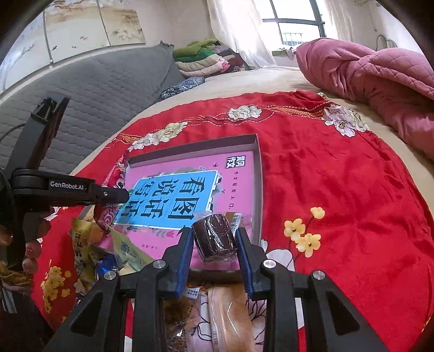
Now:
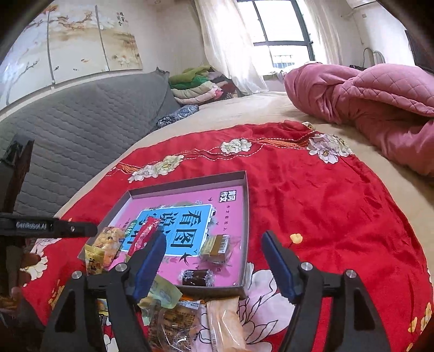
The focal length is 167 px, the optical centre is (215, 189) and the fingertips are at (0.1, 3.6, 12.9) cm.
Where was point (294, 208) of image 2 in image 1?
[313, 177]
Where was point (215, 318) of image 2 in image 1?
[218, 309]
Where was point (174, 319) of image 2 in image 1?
[167, 309]
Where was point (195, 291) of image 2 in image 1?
[194, 274]
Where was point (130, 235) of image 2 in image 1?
[124, 206]
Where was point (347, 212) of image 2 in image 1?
[369, 188]
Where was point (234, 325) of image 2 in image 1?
[240, 320]
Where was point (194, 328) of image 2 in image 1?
[192, 320]
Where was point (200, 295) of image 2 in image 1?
[198, 279]
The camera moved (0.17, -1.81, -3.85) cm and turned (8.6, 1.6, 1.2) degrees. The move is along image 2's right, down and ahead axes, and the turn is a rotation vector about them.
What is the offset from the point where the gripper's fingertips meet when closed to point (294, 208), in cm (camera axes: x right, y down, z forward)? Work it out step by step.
Match in image 1: (313, 177)
Lens distortion: too large to triangulate
Depth by eye ≈ 23.4 cm
Right of the camera ≈ 12.2 cm
Down from the camera ≈ 2.8 cm
From the fingertips = (right, down, depth) - fingertips = (12.2, 2.8, 23.4) - (0.1, 3.6, 12.9) = (12.1, -0.8, 10.5) cm
If I closed now, would that point be between the fingertips? no
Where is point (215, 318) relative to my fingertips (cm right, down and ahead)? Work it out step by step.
Match in image 1: (218, 309)
Lens distortion: too large to triangulate
Depth by eye ≈ 12.8 cm
Right of the camera ≈ 0.0 cm
Down from the camera ≈ 12.6 cm
From the fingertips = (right, down, depth) - fingertips = (0.0, 12.6, 12.8) - (0.1, 3.6, 12.9) = (-0.1, 9.0, -0.1) cm
If I closed now, would that point be between the fingertips? no
